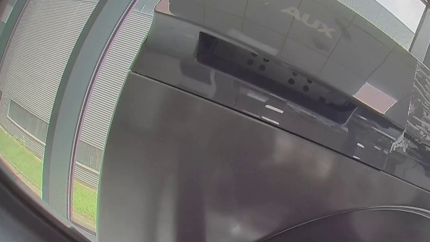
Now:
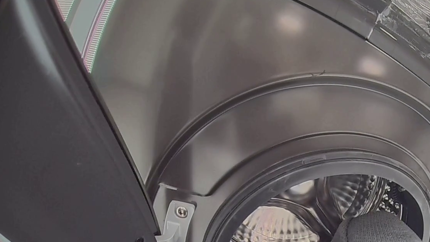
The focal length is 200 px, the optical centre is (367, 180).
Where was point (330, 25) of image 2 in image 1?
[346, 163]
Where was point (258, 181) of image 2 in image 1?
out of view
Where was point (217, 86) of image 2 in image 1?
[240, 232]
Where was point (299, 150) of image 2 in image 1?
out of view
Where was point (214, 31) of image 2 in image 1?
[229, 179]
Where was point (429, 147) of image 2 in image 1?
out of view
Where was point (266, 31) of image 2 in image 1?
[284, 177]
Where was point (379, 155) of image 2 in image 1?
out of view
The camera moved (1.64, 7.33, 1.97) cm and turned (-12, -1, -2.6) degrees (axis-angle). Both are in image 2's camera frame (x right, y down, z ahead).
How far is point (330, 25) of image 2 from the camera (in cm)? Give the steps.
Match in image 1: (346, 163)
Lens distortion: too large to triangulate
Depth by eye ≈ 13.0 cm
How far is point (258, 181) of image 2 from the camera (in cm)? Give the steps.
Match in image 1: out of view, so can't triangulate
Depth by eye ≈ 15.8 cm
